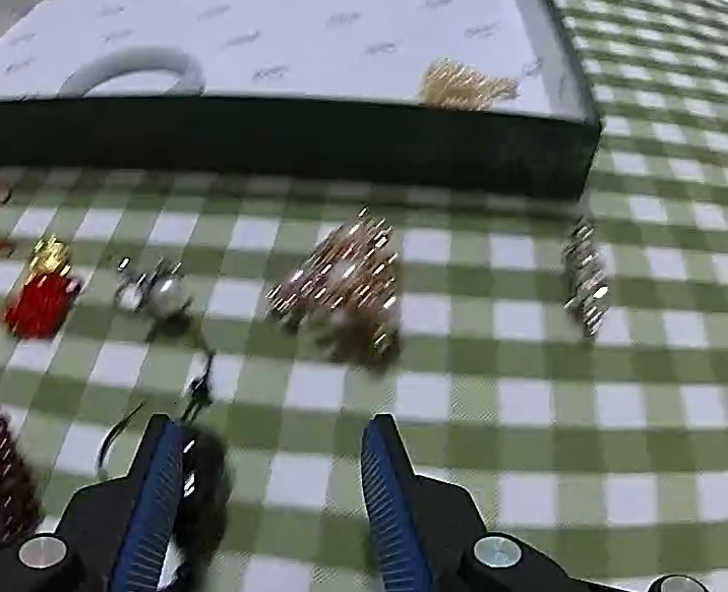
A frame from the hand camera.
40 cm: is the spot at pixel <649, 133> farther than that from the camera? no
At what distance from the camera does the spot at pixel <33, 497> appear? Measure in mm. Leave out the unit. 139
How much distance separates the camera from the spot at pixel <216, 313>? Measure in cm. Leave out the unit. 18.7
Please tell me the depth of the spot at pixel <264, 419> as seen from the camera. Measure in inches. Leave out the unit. 6.4
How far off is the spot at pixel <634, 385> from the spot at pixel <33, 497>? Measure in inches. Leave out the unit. 6.7
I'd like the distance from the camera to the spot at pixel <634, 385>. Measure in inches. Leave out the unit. 6.8
